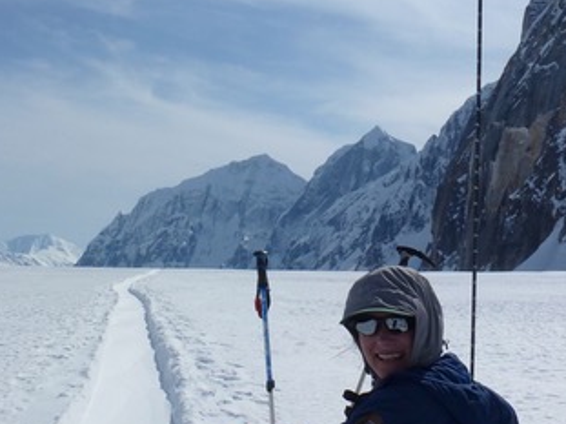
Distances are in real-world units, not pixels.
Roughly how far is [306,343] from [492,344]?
307 centimetres

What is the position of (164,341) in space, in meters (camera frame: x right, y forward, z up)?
(-2.12, 15.01, -2.30)

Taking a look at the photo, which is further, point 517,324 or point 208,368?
point 517,324

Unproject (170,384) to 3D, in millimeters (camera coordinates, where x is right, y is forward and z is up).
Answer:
(-1442, 10716, -2201)

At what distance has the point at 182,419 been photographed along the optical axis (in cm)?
838

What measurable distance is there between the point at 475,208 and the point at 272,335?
9.17 meters

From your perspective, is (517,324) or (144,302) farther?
(144,302)

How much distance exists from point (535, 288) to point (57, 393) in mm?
26106

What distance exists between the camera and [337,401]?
929 cm

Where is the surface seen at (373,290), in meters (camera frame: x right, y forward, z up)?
(0.35, 3.33, -0.30)

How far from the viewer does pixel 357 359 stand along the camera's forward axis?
1322 centimetres

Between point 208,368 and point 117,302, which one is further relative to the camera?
point 117,302

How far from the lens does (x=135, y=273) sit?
189 ft

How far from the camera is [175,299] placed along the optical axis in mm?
26791

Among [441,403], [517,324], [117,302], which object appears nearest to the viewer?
[441,403]

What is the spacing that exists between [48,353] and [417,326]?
10.6 m

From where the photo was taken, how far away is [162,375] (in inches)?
455

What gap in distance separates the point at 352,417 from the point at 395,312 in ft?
1.40

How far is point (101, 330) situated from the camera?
16.8 meters

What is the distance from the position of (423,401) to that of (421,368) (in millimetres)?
181

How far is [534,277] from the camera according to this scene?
44496 mm

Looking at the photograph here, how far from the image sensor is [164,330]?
1683cm

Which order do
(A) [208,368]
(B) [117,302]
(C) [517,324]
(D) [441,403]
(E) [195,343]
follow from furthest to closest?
(B) [117,302]
(C) [517,324]
(E) [195,343]
(A) [208,368]
(D) [441,403]
